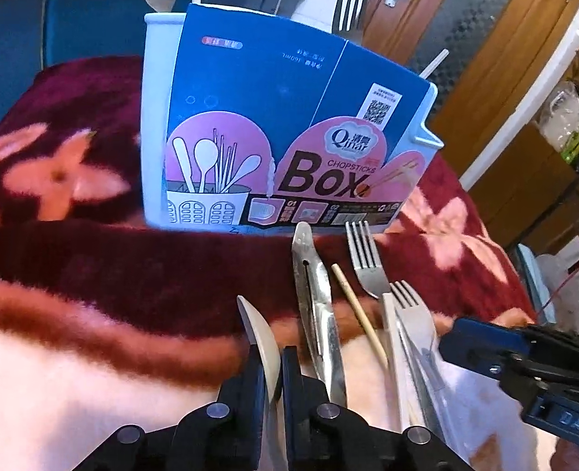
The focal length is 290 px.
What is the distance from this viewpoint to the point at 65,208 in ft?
0.502

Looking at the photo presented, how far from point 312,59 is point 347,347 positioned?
0.140 meters

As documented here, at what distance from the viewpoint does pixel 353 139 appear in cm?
14.1

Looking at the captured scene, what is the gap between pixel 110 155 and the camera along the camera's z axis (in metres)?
0.178

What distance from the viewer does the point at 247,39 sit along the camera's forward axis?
96 mm

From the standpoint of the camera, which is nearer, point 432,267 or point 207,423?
point 207,423

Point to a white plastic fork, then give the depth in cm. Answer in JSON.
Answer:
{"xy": [414, 319], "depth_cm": 16.6}

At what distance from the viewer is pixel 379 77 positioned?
0.388ft

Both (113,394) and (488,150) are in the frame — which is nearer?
(113,394)

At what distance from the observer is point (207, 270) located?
14.5 centimetres

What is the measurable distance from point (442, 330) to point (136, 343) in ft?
0.620

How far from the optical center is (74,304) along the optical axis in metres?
0.106

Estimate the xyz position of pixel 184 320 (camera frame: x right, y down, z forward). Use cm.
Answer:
(-4.8, 3.8, 12.4)

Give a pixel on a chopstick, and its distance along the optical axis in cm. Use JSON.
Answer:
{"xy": [358, 309], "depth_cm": 15.8}

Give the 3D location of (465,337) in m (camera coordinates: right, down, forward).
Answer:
(0.099, 0.052, 0.132)

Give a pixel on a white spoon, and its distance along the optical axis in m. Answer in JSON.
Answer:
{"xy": [259, 333], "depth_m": 0.113}

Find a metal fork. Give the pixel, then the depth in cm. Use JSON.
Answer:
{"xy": [367, 258], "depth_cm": 19.0}

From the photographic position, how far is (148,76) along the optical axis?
0.101 m

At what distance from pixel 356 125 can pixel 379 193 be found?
6.2 centimetres

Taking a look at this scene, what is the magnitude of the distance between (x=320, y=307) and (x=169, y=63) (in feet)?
0.442

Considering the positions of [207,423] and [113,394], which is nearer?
[207,423]
